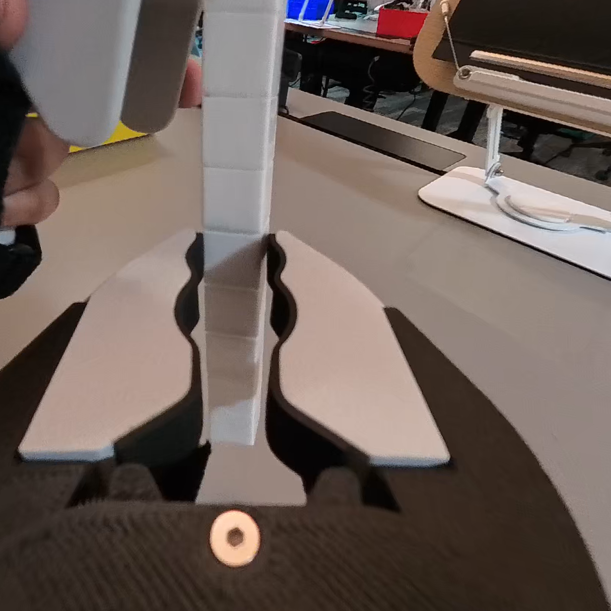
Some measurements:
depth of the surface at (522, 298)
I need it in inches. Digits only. 15.0
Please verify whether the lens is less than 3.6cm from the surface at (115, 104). No
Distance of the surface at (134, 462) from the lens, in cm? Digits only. 6.6
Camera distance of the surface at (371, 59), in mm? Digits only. 1787
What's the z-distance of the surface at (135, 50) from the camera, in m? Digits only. 0.120
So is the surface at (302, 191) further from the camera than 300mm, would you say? Yes
